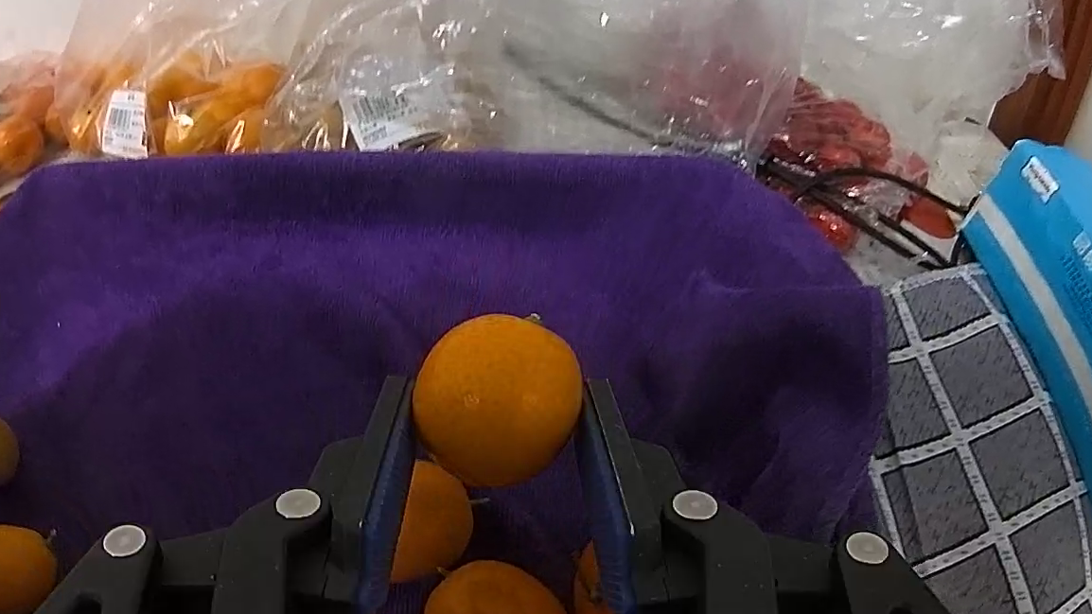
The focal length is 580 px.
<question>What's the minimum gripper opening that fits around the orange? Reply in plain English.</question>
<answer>My estimate is 0.030 metres.</answer>
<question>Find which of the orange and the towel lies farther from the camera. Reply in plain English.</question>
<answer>The towel, it's more distant.</answer>
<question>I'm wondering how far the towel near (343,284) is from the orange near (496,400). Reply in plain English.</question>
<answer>Around 0.122 metres, point to point.</answer>
